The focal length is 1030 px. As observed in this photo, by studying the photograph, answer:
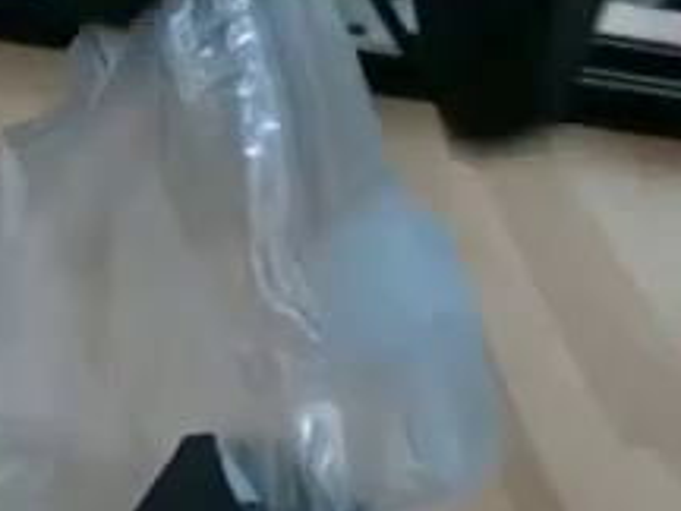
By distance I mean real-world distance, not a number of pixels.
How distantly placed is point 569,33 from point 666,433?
0.260 meters

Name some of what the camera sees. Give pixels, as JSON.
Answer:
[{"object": "clear plastic bag", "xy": [162, 294]}]

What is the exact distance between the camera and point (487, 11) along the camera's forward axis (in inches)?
3.83

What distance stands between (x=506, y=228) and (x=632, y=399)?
0.094 metres

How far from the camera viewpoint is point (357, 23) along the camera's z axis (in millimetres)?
481

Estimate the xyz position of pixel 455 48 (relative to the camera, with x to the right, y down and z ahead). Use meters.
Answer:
(0.010, -0.019, 0.100)

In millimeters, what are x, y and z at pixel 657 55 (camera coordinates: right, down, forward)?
(157, -101, 569)

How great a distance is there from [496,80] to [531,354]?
0.852ft

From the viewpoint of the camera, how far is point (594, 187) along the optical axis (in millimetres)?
463

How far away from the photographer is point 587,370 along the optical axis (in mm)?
350

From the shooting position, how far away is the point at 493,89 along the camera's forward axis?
9.8cm

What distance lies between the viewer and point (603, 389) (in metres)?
0.343

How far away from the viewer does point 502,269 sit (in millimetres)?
389

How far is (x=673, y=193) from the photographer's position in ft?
1.571
